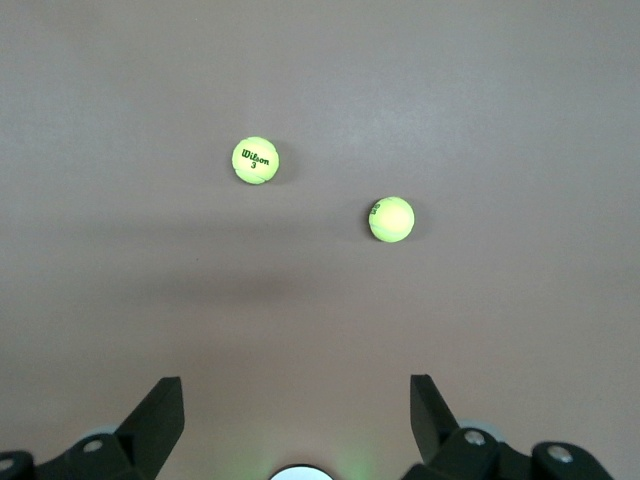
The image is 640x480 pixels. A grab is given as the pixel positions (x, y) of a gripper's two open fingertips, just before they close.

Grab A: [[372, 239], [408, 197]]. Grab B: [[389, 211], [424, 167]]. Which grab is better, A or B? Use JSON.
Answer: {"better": "A", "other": "finger_hits_object"}

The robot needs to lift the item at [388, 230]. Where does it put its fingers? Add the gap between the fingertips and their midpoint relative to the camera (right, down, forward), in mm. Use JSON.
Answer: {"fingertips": [[371, 240], [409, 195]], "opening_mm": 89, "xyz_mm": [104, -35, 595]}

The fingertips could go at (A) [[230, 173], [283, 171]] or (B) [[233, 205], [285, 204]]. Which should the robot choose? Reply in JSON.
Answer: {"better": "A", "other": "misses"}

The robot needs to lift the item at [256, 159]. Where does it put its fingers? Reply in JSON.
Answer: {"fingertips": [[256, 189], [257, 130]]}

